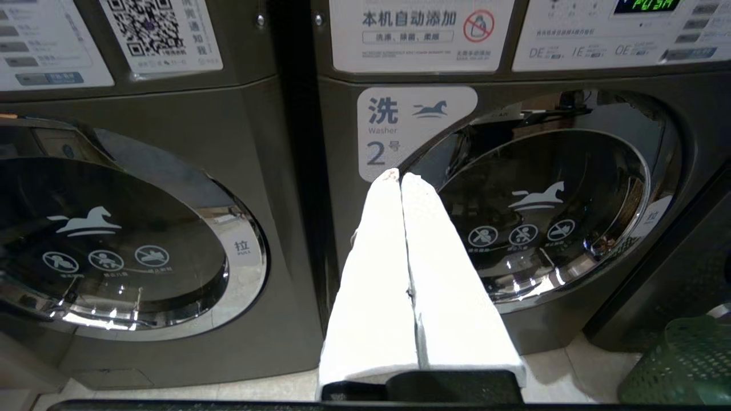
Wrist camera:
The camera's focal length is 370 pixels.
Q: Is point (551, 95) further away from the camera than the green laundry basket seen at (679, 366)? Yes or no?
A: no
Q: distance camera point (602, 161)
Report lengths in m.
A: Depth: 0.605 m.
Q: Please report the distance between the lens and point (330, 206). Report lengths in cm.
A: Depth: 67.7 cm.
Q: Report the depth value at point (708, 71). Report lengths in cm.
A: The depth is 47.9 cm.
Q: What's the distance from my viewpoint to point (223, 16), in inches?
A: Maybe 15.7 in.
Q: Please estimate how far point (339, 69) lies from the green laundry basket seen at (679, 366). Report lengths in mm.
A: roughly 931 mm
